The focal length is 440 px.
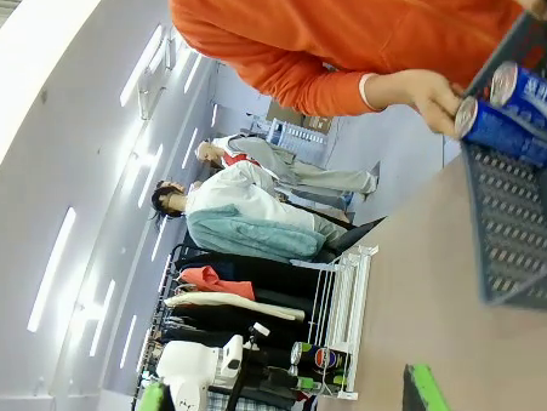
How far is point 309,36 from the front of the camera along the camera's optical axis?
2.249 ft

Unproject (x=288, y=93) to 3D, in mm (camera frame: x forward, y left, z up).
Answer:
(811, -26, 209)

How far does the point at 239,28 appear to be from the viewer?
2.301 ft

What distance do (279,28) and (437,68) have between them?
0.896 ft

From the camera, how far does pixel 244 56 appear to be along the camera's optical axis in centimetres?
75.9

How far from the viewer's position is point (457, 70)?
0.694 metres

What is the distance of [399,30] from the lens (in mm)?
656

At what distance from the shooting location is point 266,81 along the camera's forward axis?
798 mm

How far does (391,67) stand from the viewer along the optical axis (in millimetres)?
709

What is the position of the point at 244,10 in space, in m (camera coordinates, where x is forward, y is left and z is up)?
(0.673, 0.049, 0.318)

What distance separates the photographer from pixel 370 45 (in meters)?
0.687

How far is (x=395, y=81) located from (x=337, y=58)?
12.1 centimetres

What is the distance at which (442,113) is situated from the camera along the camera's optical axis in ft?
1.934

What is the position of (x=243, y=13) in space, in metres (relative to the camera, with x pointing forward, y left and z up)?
(0.680, 0.051, 0.314)
